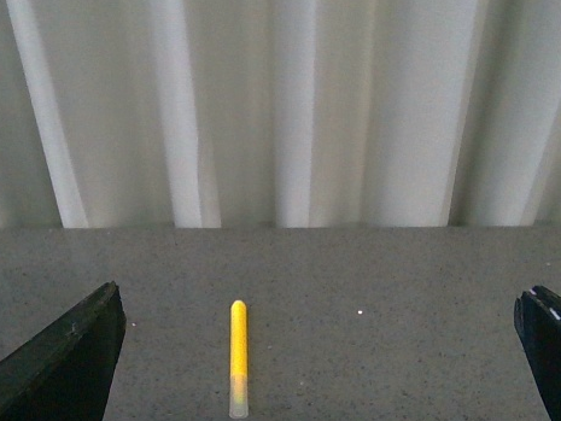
In this image, the depth of the spot at x=273, y=224 is roughly 27 inches.
Seen from the camera, the spot at x=259, y=180 lies at a depth of 26 inches.
Relative to the camera, the spot at x=437, y=250 sits at a depth of 24 inches.
The range from the camera to the spot at x=291, y=203 is 25 inches.
The spot at x=162, y=103 is at a depth of 23 inches.
In terms of distance to the camera, between the spot at x=111, y=373 and the spot at x=252, y=121 the larger belongs to the spot at x=252, y=121.
